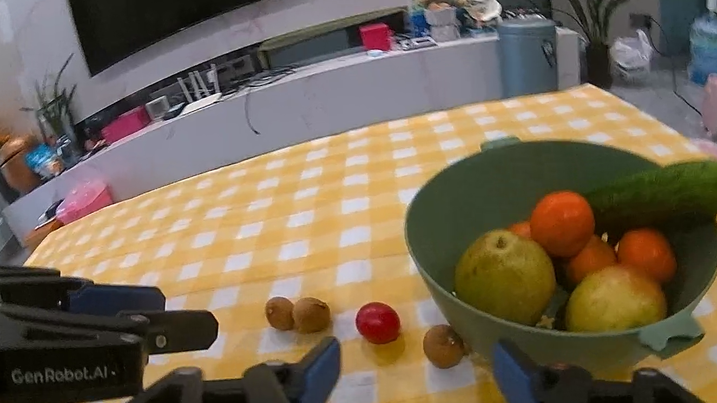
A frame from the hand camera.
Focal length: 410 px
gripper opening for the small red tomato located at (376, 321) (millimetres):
31
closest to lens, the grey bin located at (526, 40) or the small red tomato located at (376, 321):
small red tomato
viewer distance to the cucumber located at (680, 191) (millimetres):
197
